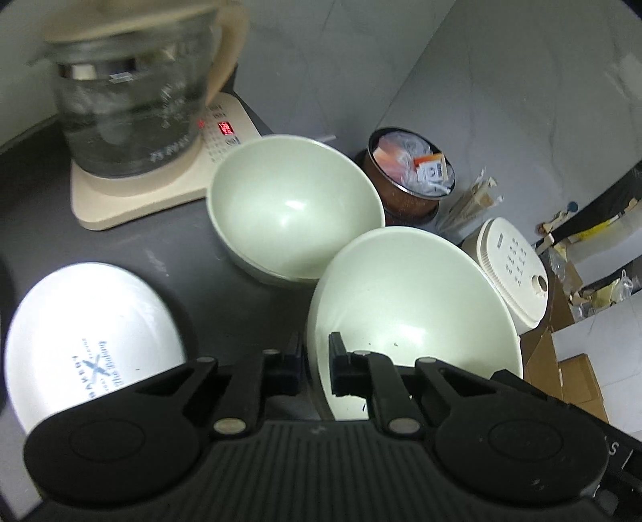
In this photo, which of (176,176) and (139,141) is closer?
(139,141)

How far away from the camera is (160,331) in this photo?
201 millimetres

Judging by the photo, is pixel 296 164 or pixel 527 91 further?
pixel 527 91

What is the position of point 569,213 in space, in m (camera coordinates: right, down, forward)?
(0.616, -0.135, 0.532)

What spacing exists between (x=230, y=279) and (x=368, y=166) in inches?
18.76

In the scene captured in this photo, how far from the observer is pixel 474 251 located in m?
0.437

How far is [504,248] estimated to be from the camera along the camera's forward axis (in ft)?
1.442

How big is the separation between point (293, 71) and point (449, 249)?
1.494 ft

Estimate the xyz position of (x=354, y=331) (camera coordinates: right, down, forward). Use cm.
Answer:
(2.4, 4.3, 19.9)

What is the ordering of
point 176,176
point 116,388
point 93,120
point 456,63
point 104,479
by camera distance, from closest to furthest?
point 104,479, point 93,120, point 116,388, point 176,176, point 456,63

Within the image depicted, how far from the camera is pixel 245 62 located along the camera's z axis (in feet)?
1.229

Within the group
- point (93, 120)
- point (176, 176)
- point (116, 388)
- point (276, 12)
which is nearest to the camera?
point (93, 120)

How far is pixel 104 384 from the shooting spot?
181mm

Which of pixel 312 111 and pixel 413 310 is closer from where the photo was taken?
pixel 413 310

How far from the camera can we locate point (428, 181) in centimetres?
61.3

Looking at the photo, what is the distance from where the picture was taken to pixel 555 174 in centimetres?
52.2

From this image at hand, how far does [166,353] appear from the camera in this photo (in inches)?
7.79

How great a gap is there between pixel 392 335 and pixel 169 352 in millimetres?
165

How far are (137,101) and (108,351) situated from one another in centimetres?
19.4

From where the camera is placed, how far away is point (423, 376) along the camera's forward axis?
0.086m

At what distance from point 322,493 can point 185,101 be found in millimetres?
251

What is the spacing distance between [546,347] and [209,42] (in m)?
0.976

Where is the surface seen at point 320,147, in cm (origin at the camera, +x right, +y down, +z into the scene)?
(0.2, -11.6, 27.1)
